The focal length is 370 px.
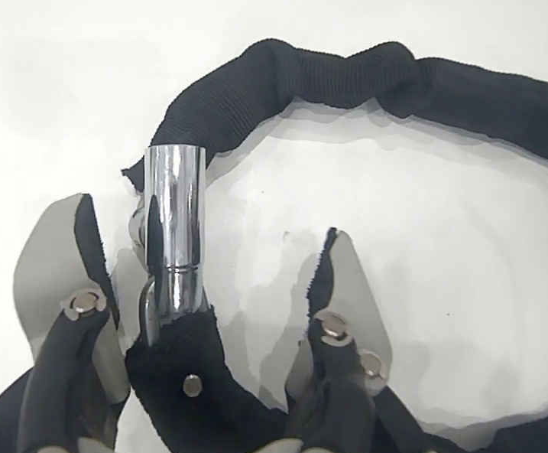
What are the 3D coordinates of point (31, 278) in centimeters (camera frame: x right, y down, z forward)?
(-5.9, 1.3, 8.0)

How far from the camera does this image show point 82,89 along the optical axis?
0.147m

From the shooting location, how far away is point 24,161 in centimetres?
13.6

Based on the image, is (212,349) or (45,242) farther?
(212,349)

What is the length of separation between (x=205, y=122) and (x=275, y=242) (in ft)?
0.168

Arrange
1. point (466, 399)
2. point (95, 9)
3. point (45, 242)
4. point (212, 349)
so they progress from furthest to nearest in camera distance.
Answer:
point (95, 9), point (466, 399), point (212, 349), point (45, 242)

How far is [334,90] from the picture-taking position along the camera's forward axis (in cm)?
14.4

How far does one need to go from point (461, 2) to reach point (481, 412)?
16.7 cm

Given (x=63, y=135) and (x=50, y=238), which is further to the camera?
(x=63, y=135)

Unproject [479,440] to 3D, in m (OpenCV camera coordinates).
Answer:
(0.068, 0.070, 0.132)

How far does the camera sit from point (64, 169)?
0.137 metres

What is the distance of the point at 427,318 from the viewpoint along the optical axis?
140 millimetres

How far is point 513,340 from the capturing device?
14.2 cm

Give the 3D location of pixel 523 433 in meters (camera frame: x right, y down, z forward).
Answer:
(0.080, 0.066, 0.129)

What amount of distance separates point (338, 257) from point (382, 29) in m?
0.112

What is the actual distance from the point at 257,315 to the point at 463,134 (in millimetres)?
108

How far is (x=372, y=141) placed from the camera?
15.5 cm

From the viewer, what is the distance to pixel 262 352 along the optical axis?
0.426 feet

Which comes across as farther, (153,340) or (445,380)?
(445,380)

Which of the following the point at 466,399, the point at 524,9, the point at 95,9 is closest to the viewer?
the point at 466,399

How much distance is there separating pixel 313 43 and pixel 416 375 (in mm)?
136

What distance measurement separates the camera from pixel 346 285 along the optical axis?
107mm

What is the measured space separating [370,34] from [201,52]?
73 mm
